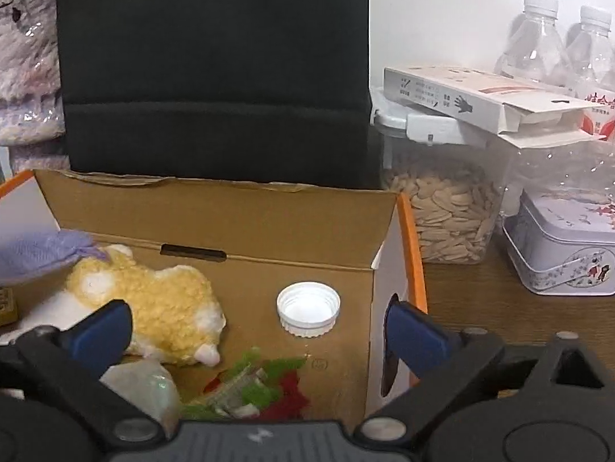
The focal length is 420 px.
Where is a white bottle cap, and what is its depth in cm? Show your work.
Pixel: (309, 310)
Endpoints: (277, 310), (339, 310)
Span in pixels = 339 - 277 = 62 px
Physical span: about 4.0 cm
Distance = focal length * physical span / span in pixels = 420 * 4.0 / 62 = 27.1 cm
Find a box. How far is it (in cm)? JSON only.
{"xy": [227, 188], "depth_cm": 31.3}
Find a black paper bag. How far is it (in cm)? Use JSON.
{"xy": [215, 12], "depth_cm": 27.0}
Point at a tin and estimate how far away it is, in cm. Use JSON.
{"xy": [573, 251], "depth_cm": 25.5}
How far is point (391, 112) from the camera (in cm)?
28.1
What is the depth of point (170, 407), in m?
0.162
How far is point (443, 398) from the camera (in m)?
0.063
